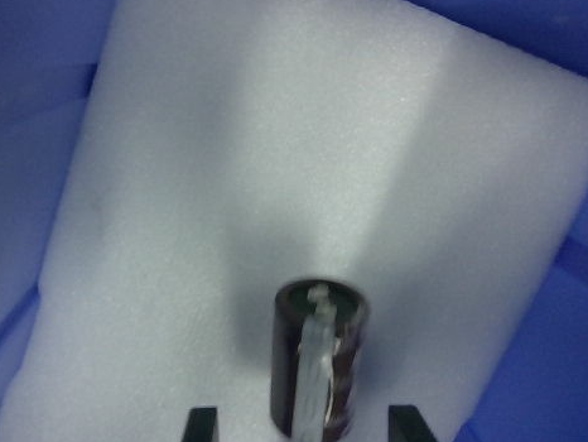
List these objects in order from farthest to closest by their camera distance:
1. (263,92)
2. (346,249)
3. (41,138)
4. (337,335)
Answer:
(346,249) → (263,92) → (337,335) → (41,138)

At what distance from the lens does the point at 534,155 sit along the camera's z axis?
0.24 m

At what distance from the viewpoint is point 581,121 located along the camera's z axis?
0.773 feet

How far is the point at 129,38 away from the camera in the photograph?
210mm

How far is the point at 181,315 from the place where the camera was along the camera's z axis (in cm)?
24.3

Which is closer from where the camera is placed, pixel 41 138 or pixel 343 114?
pixel 41 138

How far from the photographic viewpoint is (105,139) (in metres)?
0.22

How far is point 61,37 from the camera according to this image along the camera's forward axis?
150 mm

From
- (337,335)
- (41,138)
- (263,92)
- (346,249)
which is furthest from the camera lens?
(346,249)

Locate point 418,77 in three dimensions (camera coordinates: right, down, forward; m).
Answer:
(0.047, -0.055, 0.225)

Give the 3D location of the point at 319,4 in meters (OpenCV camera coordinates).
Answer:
(0.009, -0.080, 0.215)

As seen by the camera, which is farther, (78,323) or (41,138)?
(78,323)

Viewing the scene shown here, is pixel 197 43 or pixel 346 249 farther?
pixel 346 249

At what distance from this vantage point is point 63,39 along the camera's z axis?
0.500 ft

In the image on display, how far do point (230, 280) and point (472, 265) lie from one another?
0.10 meters

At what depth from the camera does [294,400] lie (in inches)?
8.16

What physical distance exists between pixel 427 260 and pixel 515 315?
48mm

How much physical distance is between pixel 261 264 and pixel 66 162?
86 millimetres

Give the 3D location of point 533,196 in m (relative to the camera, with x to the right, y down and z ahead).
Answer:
(0.097, -0.010, 0.243)

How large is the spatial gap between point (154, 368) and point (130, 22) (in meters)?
0.14

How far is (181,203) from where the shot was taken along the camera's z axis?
0.754 feet

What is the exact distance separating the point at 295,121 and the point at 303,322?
0.08 metres

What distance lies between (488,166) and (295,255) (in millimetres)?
85
